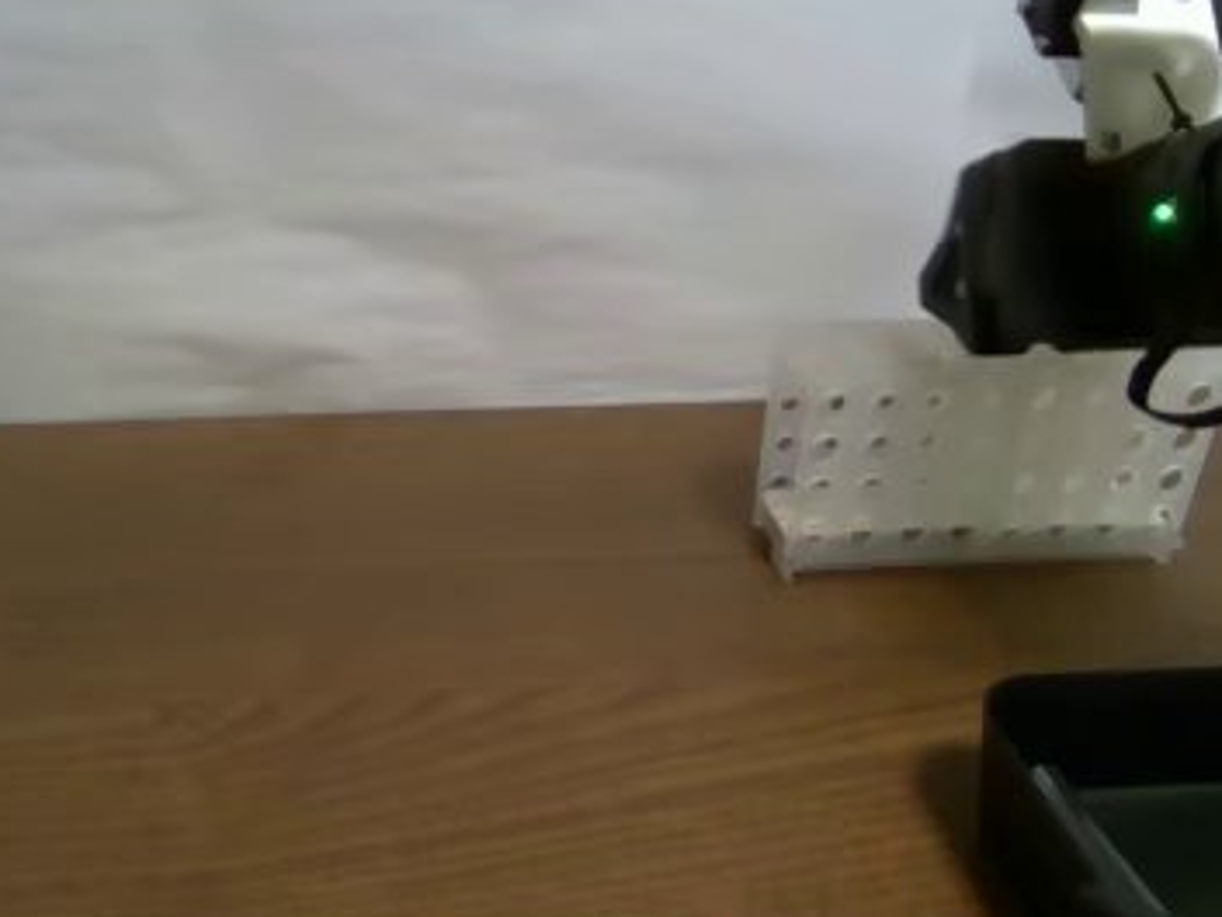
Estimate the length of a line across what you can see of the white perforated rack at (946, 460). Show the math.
Physical span ~ 18.7 cm
Edges: (762, 452), (1210, 435)
Span in the image = sqrt((1210 - 762)**2 + (452 - 435)**2) = 448 px
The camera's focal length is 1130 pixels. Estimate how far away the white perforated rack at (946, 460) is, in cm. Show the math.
Distance = focal length * physical span / span in the image = 1130 * 18.7 / 448 = 47.2 cm
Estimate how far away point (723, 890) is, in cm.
32.9
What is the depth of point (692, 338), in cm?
63.1
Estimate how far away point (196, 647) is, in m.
0.437
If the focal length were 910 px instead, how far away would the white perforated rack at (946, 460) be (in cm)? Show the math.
Distance = focal length * physical span / span in the image = 910 * 18.7 / 448 = 38.0 cm
